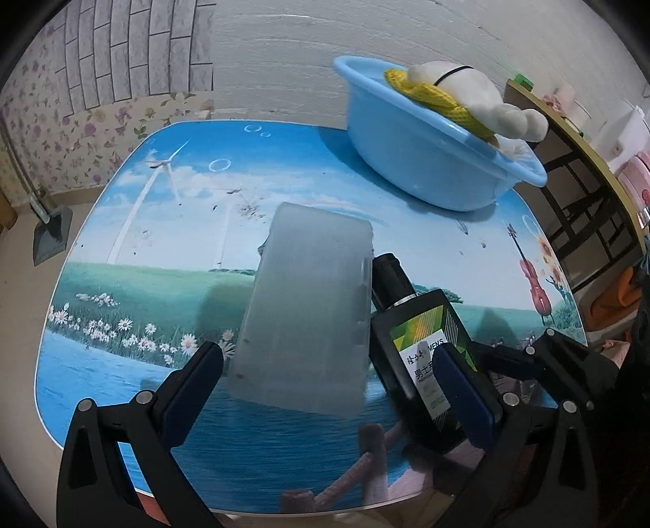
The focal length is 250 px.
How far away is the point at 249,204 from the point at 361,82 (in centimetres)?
12.5

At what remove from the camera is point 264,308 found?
0.393ft

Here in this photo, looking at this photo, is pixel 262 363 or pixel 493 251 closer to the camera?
pixel 262 363

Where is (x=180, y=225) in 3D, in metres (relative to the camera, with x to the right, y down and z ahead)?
(-0.106, -0.033, 0.156)

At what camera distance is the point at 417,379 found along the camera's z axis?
112 mm

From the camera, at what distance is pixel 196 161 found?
0.195m

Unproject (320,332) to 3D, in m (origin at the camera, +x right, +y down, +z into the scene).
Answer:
(-0.003, 0.029, 0.117)

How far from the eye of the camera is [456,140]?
5.35 inches

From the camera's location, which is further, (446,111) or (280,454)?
(446,111)

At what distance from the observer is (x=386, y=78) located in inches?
5.18

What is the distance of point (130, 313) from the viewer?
0.116 m

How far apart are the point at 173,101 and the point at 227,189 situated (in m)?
0.666

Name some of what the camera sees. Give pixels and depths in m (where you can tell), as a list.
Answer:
- table [162,284]: 0.130 m
- frosted translucent box [305,308]: 0.121 m
- light blue basin [427,162]: 0.171 m
- bottle [418,349]: 0.119 m
- grey dustpan [48,235]

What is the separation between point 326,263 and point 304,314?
0.100 ft

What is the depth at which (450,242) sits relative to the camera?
20.4cm

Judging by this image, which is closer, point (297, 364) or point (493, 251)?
point (297, 364)

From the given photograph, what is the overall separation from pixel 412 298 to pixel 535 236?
0.986 ft

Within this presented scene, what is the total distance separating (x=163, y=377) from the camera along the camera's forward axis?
0.104 meters
